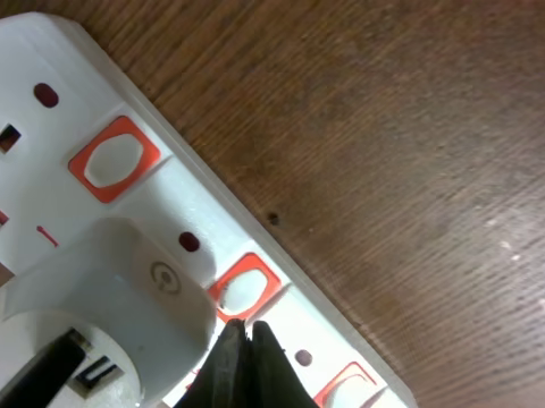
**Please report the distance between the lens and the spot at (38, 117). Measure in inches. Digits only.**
3.8

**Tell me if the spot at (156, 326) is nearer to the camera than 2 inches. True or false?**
False.

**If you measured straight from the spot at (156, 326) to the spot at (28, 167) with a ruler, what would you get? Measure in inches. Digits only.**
2.4

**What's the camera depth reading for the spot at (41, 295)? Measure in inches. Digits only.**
3.1

